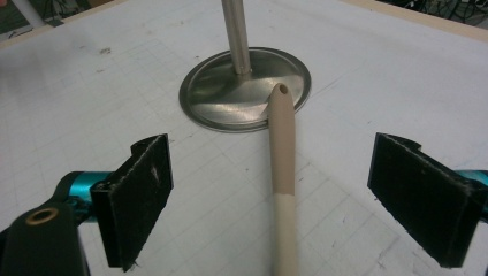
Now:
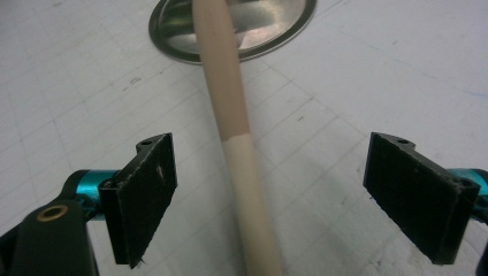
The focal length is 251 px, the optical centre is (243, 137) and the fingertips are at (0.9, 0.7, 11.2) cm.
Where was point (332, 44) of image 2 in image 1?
[323, 120]
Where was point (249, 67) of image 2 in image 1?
[260, 136]
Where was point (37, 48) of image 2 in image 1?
[85, 108]
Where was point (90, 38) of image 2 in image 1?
[130, 102]
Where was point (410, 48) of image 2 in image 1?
[380, 127]
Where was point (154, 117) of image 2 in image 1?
[185, 174]
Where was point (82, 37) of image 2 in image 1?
[123, 101]
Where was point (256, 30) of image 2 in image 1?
[265, 105]
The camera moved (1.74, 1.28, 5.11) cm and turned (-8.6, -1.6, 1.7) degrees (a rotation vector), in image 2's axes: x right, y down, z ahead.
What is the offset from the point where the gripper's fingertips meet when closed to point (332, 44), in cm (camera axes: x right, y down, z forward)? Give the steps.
In image 1: (323, 120)
Lens distortion: small
Without the rotation = (323, 120) rotated by (8.6, 1.6, -1.7) degrees = (332, 79)
Parallax in y = 79 - 44 = 35 px
Pixels from centre = 79 - 137 = -58 px
Depth = (focal length * move down - pixels from centre * move ahead) / parallax = (251 * 1.28 - (-58) * 5.11) / 35 = (321.28 - (-296.38)) / 35 = 617.66 / 35 = 17.6 cm
Right of the camera = (x - centre x) * depth / focal length = (332 - 243) * 17.6 / 251 = 6.2 cm
Down from the camera = (y - centre y) * depth / focal length = (44 - 137) * 17.6 / 251 = -6.5 cm
From the fingertips = (right, down, depth) - fingertips = (6.2, -6.5, 17.6) - (0.9, 0.7, 11.2) = (5.3, -7.2, 6.4) cm
Would closing now pinch that exact spot? no
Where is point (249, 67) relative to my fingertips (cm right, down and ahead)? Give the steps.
In image 1: (260, 136)
Lens distortion: small
Without the rotation = (260, 136) rotated by (8.6, 1.6, -1.7) degrees = (267, 97)
Parallax in y = 97 - 67 = 30 px
Pixels from centre = 97 - 137 = -40 px
Depth = (focal length * move down - pixels from centre * move ahead) / parallax = (251 * 1.28 - (-40) * 5.11) / 30 = (321.28 - (-204.4)) / 30 = 525.68 / 30 = 17.5 cm
Right of the camera = (x - centre x) * depth / focal length = (249 - 243) * 17.5 / 251 = 0.4 cm
Down from the camera = (y - centre y) * depth / focal length = (67 - 137) * 17.5 / 251 = -4.9 cm
From the fingertips = (right, down, depth) - fingertips = (0.4, -4.9, 17.5) - (0.9, 0.7, 11.2) = (-0.5, -5.6, 6.3) cm
Would closing now pinch that exact spot? no
